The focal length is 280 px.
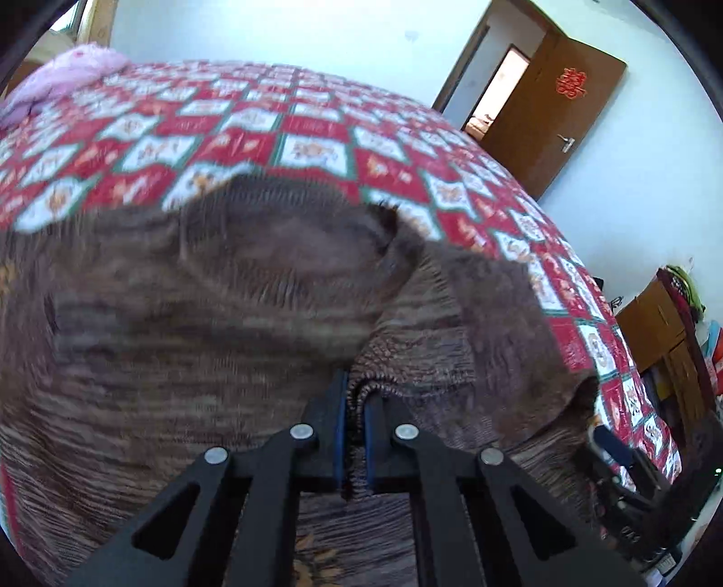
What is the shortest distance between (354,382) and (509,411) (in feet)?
0.359

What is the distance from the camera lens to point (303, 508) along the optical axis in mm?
88

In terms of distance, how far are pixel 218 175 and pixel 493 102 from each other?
4512mm

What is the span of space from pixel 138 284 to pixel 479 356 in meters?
0.202

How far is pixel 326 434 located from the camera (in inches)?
3.01

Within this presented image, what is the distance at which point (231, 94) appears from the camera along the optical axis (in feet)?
1.219

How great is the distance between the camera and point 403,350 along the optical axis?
0.141 meters

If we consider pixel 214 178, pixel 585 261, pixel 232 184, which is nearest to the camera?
pixel 232 184

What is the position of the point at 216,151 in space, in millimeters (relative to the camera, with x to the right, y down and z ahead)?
(-143, -163, 229)

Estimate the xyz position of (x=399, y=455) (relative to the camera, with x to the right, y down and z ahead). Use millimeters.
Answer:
(13, 42, 70)

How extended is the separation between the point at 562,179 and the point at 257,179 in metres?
2.412

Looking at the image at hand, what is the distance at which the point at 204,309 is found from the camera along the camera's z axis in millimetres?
121

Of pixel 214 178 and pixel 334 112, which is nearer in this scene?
pixel 214 178

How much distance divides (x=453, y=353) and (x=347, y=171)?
0.723 ft

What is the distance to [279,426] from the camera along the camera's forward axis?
0.346ft

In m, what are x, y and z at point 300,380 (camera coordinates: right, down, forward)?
(-0.024, 0.033, 0.122)

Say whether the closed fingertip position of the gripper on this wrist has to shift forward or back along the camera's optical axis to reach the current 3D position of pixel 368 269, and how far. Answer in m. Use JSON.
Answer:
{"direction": "forward", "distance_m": 0.047}

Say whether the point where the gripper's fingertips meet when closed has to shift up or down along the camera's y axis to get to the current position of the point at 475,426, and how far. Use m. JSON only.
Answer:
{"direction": "down", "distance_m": 0.033}

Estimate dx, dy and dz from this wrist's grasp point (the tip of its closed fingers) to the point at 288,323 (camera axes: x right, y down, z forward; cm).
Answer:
(-3.2, -2.7, 0.4)

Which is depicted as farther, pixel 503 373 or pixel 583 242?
pixel 583 242

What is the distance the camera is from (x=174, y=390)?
96 mm

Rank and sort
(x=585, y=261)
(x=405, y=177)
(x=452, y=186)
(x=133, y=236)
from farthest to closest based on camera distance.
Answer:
1. (x=585, y=261)
2. (x=452, y=186)
3. (x=405, y=177)
4. (x=133, y=236)

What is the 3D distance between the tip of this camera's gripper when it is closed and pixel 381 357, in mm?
17

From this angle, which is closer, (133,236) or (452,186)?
(133,236)

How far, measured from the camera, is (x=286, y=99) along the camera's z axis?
1.340 feet

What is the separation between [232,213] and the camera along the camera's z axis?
164 mm
